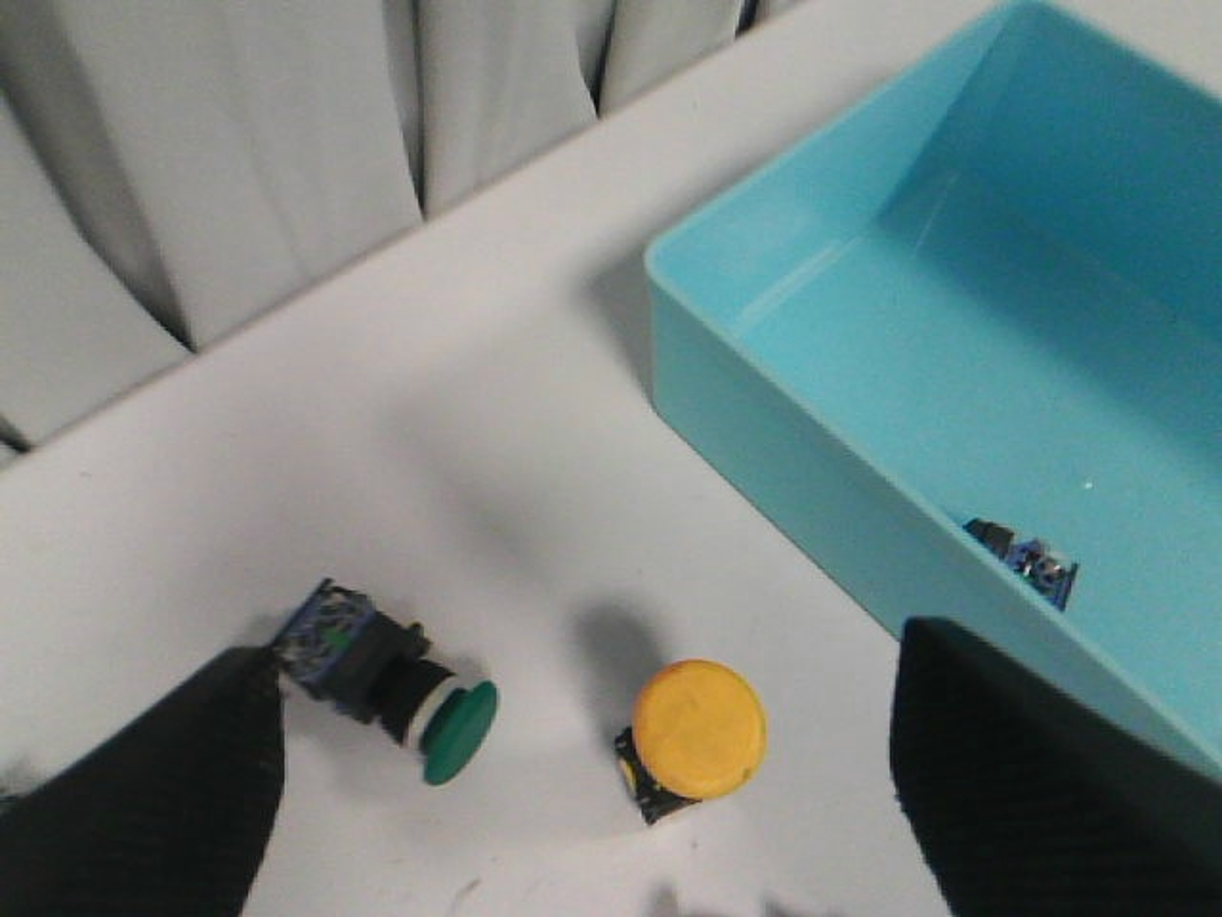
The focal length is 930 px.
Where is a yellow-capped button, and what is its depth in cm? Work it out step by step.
Pixel: (697, 717)
Endpoints: (698, 660), (698, 799)
Apparent size = 799 - 660 = 139 px
Physical size ≈ 3.8 cm
Distance from the camera = focal length × physical size / apparent size = 930 × 3.8 / 139 = 25.4 cm
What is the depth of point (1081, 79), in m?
0.413
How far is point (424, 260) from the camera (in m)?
0.439
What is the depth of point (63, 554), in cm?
37.1
